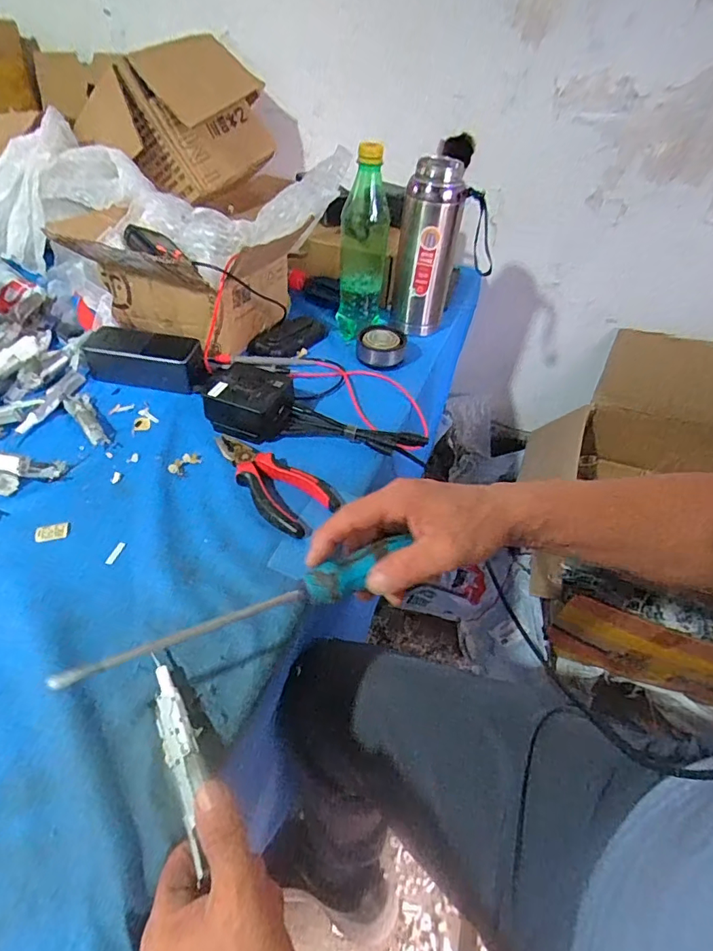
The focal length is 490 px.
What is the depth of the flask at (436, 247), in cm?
68.5
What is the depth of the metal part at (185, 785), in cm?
31.6
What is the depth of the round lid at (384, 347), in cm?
68.1
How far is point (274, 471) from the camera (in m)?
0.49
